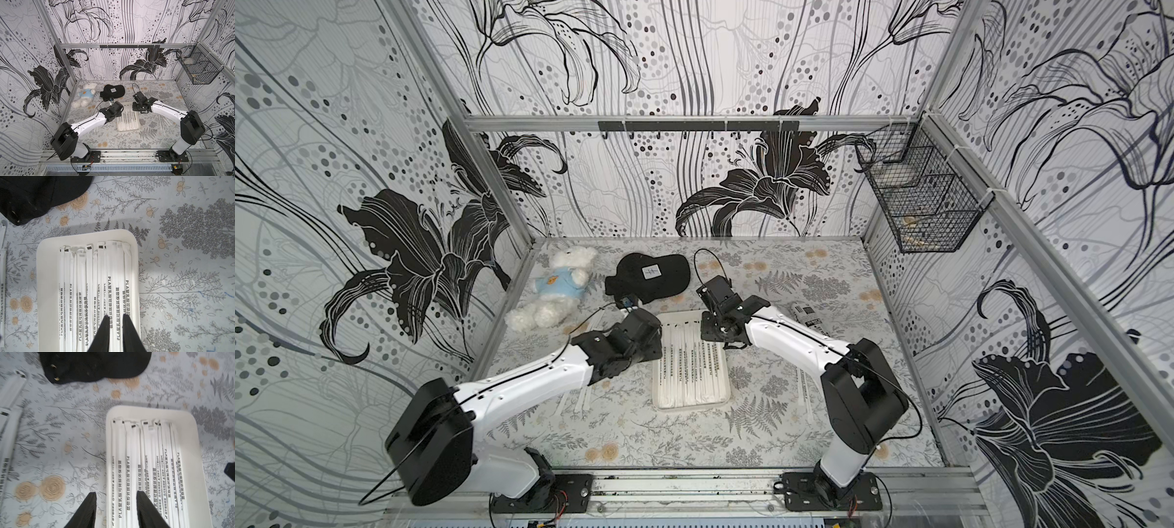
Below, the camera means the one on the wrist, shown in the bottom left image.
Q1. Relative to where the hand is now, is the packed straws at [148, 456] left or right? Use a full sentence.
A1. Compared with the jaws, the packed straws at [148, 456] is off to the right.

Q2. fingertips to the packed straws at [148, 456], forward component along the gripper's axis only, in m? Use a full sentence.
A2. The approach depth from the fingertips to the packed straws at [148, 456] is about 0.106 m.

